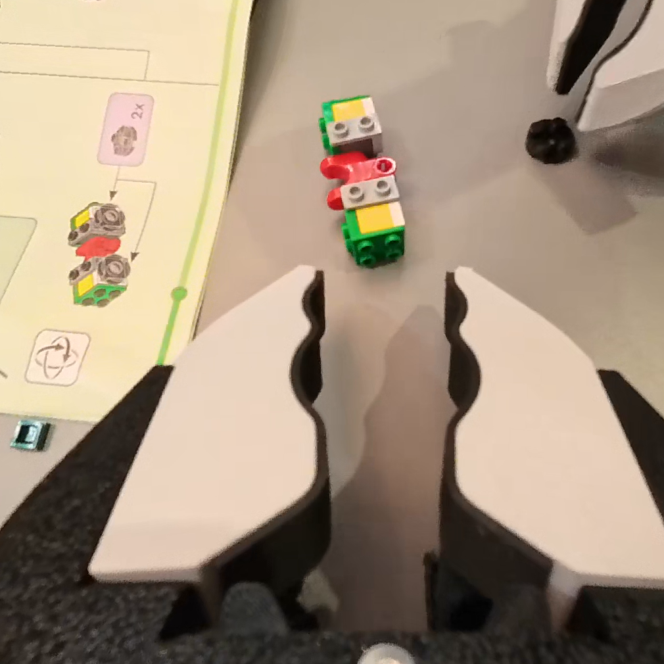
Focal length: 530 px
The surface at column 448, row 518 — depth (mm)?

74 millimeters

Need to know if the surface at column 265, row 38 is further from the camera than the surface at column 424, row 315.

Yep

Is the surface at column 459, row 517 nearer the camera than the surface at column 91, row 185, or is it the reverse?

The surface at column 459, row 517

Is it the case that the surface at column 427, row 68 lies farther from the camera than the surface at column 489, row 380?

Yep

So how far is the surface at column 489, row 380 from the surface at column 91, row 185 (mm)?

156 millimeters

